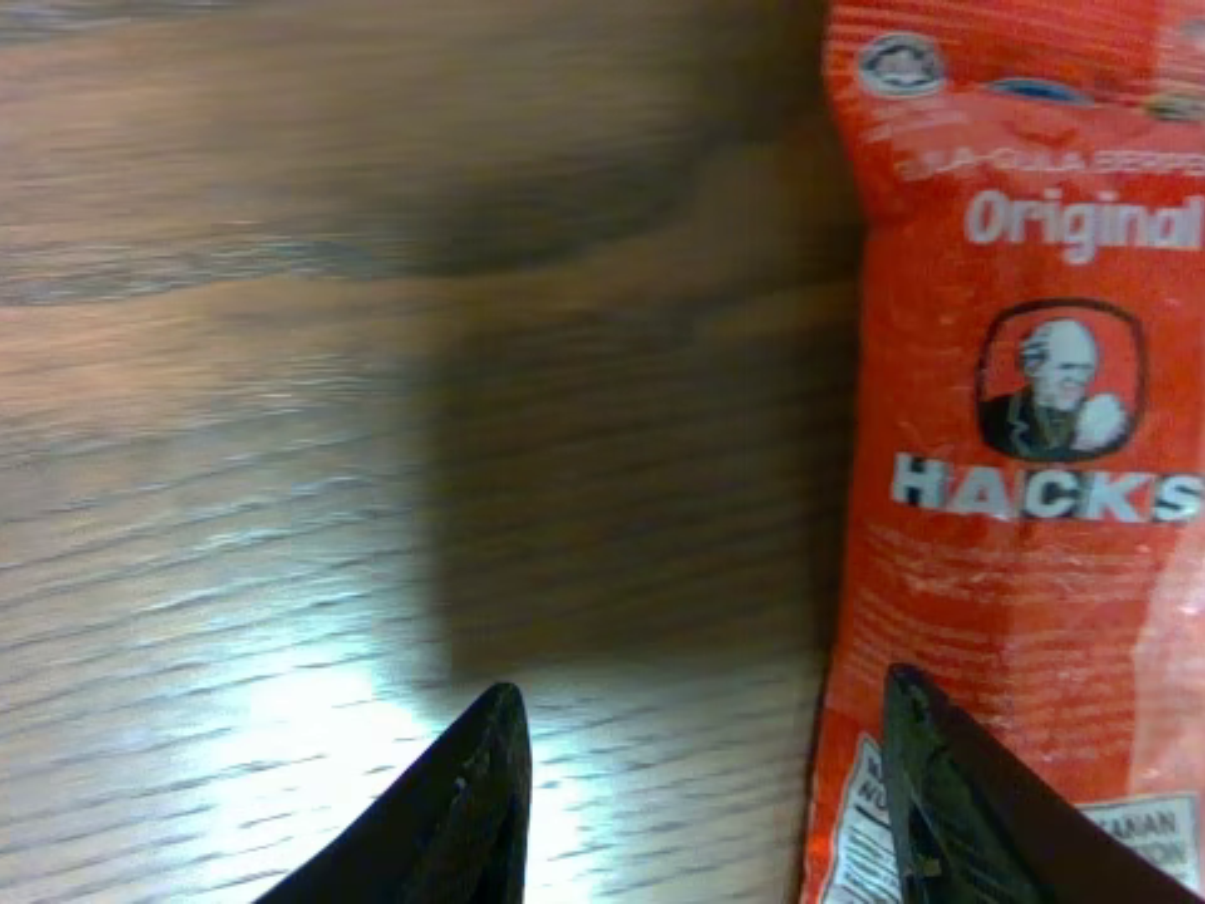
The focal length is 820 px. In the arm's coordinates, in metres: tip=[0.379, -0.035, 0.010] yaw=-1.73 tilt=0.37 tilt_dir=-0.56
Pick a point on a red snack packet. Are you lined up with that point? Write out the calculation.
Red snack packet: pixel (1171, 556)
Spot straight below the gripper: (662, 682)
Error right in the image ≈ 0.061 m
Error up in the image ≈ 0.021 m
Image right, in the arm's axes = (cos(yaw), sin(yaw)) = (cos(-1.73), sin(-1.73)) = (-0.159, -0.987)
Image up, in the arm's axes = (-sin(yaw), cos(yaw)) = (0.987, -0.159)
Move = error right * image right + error up * image up = 0.061 * (-0.159, -0.987) + 0.021 * (0.987, -0.159) = (0.011, -0.064) m
Target = tip + move = (0.379, -0.035) + (0.011, -0.064) = (0.390, -0.099) m
Distance to move = sqrt(0.011^2 + (-0.064)^2) = 0.065 m
Lined up (within 0.02 m)? 0.065 >= 0.02, so no
